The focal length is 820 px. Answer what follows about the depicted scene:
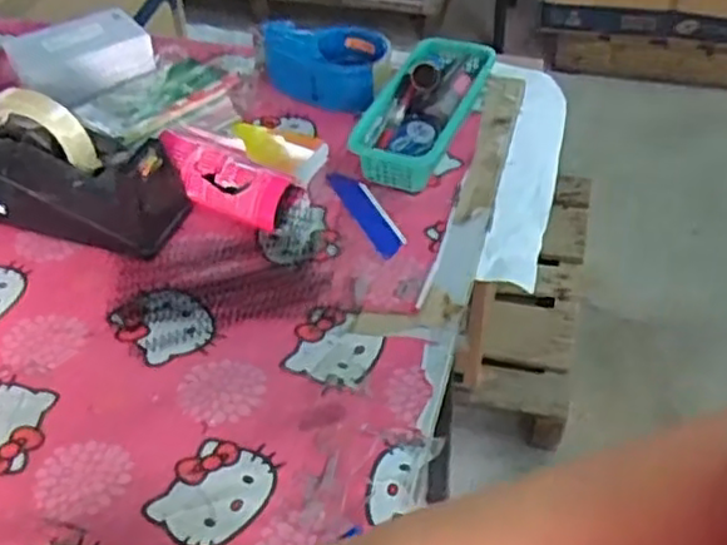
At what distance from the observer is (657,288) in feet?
5.33

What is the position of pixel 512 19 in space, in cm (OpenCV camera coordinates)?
(46.5, -79.2, 255.1)

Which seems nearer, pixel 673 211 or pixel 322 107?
pixel 322 107

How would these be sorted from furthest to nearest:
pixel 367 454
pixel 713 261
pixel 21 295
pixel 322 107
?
pixel 713 261 → pixel 322 107 → pixel 21 295 → pixel 367 454

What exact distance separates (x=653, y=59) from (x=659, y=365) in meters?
0.97

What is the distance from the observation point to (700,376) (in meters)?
1.49

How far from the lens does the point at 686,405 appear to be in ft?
4.61

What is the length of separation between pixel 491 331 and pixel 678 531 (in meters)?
1.07

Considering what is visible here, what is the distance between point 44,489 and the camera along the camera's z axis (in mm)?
573

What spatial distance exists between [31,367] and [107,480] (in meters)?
0.13

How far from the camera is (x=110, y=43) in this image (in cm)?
86.1

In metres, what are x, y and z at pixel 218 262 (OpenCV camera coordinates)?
(-0.128, -0.009, 0.728)

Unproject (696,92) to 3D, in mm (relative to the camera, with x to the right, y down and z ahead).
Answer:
(849, -460, 2062)

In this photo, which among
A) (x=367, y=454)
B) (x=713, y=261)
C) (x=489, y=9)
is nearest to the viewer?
(x=367, y=454)

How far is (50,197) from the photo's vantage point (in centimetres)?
71.5

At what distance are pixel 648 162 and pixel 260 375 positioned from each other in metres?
1.50

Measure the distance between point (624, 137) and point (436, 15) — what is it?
0.63 meters

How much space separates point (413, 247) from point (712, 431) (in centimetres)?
38.4

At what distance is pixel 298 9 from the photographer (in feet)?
7.88

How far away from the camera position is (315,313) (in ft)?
2.24

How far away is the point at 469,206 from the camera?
0.78 meters

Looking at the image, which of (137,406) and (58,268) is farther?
(58,268)

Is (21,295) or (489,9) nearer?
(21,295)
